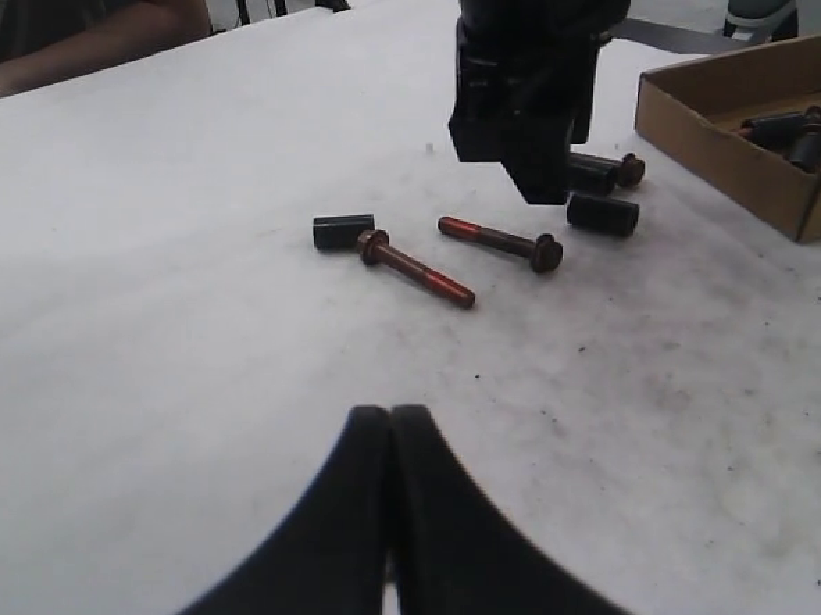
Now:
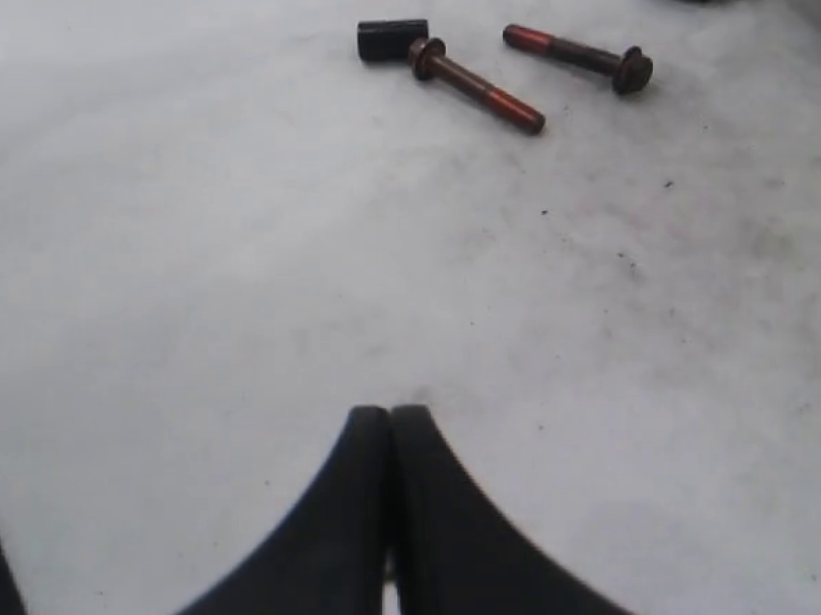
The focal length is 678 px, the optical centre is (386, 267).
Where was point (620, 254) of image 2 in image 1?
[543, 411]
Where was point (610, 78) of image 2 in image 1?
[528, 260]
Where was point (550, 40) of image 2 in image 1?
[478, 229]
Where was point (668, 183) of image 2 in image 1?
[581, 348]
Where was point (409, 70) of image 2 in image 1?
[357, 256]
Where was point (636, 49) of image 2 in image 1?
[548, 235]
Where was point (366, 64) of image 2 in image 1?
[320, 253]
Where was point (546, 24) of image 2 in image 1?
[474, 216]
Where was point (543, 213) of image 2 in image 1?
[476, 377]
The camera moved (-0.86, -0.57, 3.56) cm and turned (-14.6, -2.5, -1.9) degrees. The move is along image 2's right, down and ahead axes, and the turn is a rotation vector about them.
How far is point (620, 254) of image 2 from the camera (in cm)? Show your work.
In image 1: (543, 411)
Lens distortion: small
Without the rotation = (543, 411) rotated by (14.6, 2.5, 1.9) degrees = (569, 242)
Parallax in x = 569 − 620 = -51 px
Pixels from centre = 569 − 386 = 183 px
Depth = (focal length × move right − pixels from centre × move ahead) ÷ parallax = (678 × (-0.86) − 183 × 3.56) ÷ (-51) = (-583.08 − 651.48) ÷ (-51) = -1234.56 ÷ (-51) = 24.2 cm
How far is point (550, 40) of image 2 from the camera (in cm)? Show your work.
In image 1: (478, 229)
Lens distortion: small
Without the rotation = (478, 229) rotated by (14.6, 2.5, 1.9) degrees = (518, 52)
Parallax in x = 518 − 550 = -32 px
Pixels from centre = 518 − 386 = 132 px
Depth = (focal length × move right − pixels from centre × move ahead) ÷ parallax = (678 × (-0.86) − 132 × 3.56) ÷ (-32) = (-583.08 − 469.92) ÷ (-32) = -1053 ÷ (-32) = 32.9 cm
